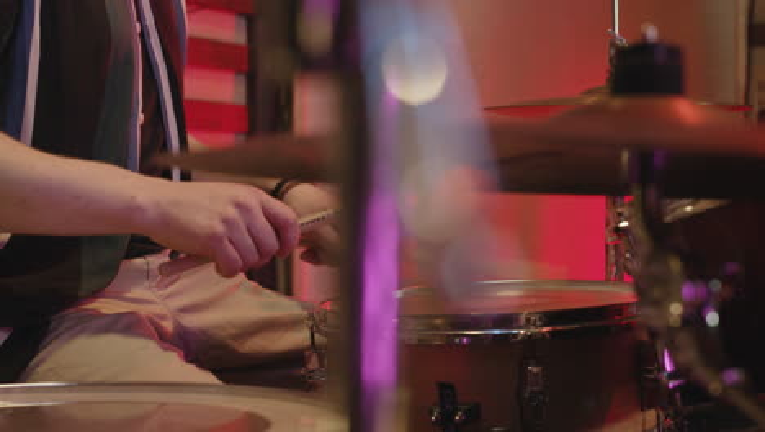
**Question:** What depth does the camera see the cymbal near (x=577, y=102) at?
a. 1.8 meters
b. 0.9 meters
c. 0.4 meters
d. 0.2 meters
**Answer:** a.

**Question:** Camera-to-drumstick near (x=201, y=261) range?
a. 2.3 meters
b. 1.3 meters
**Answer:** b.

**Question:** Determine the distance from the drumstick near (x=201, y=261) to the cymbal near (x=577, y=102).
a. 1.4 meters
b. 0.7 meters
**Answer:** b.

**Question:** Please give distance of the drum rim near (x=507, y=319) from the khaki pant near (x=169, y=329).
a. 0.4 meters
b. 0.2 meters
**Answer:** a.

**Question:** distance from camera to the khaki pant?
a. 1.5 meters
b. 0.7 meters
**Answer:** a.

